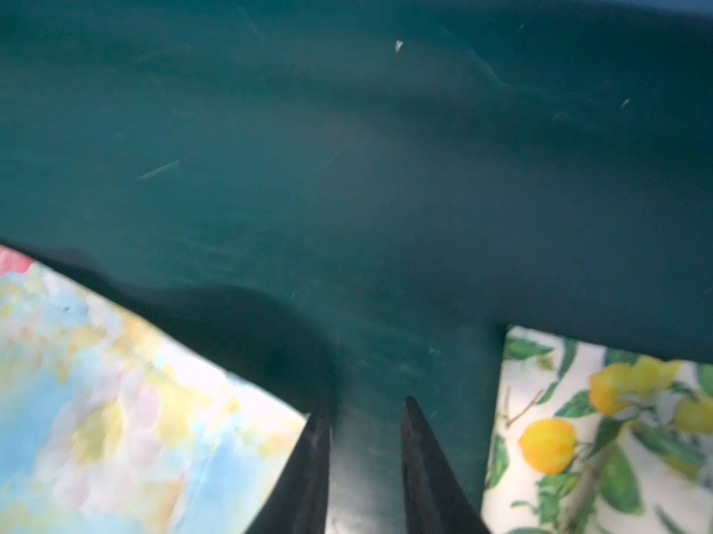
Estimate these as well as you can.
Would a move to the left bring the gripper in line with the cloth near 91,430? yes
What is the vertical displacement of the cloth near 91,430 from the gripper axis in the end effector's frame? down by 4.6 cm
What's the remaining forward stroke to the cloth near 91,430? 2.8 cm
